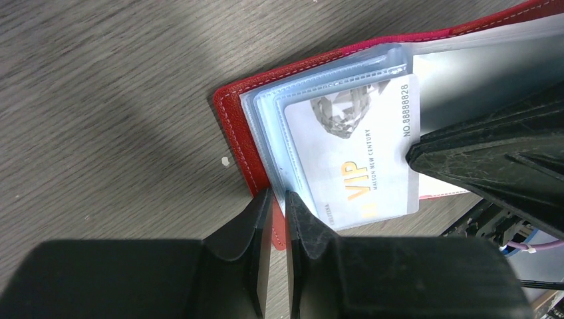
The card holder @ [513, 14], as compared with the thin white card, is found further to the right in the image.
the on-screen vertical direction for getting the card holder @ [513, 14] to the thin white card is down
